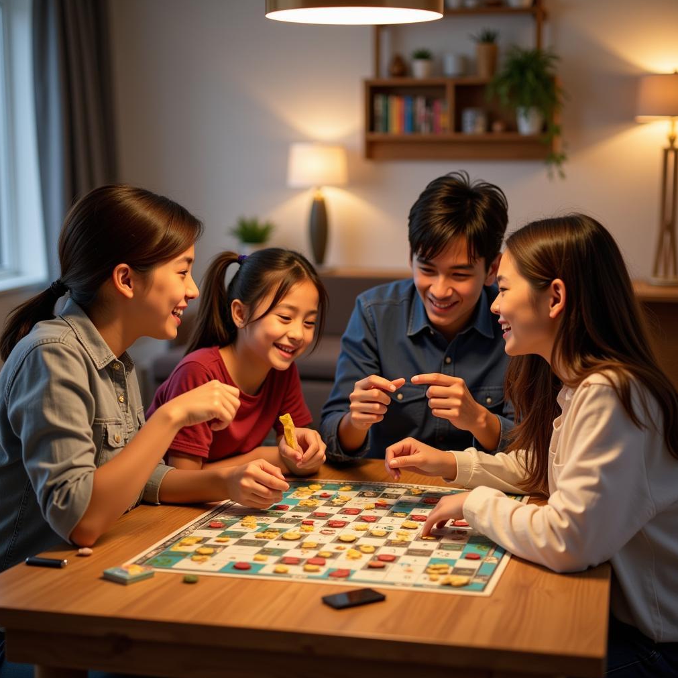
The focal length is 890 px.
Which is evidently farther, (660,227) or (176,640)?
(660,227)

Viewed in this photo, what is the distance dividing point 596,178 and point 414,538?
161 inches

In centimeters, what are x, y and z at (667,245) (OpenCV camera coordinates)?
(183, -52, 497)

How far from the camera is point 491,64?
4.93 metres

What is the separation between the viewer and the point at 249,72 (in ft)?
17.9

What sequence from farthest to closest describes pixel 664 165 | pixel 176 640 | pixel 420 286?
pixel 664 165 > pixel 420 286 > pixel 176 640

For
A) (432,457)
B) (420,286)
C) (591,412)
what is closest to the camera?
(591,412)

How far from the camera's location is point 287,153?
18.0ft

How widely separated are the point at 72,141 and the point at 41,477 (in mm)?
3978

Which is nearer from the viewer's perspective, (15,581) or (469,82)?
(15,581)

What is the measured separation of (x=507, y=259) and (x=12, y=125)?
420 centimetres

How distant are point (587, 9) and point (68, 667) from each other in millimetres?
4709

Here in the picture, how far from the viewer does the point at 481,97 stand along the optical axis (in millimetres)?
5043

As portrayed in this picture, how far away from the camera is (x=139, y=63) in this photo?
5.60 meters

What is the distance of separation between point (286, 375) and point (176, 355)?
2.44 metres

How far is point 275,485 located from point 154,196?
23.4 inches

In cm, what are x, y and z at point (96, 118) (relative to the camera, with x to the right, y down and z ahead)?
(-139, -127, 513)

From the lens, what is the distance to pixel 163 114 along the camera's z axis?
5.63 m

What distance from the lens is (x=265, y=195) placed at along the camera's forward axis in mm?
5536

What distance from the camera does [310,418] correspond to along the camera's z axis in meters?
2.12

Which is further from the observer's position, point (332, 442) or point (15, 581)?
point (332, 442)

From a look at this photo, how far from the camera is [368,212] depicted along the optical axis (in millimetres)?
5395

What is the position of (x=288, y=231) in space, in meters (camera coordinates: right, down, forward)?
(-0.31, -0.66, 5.50)
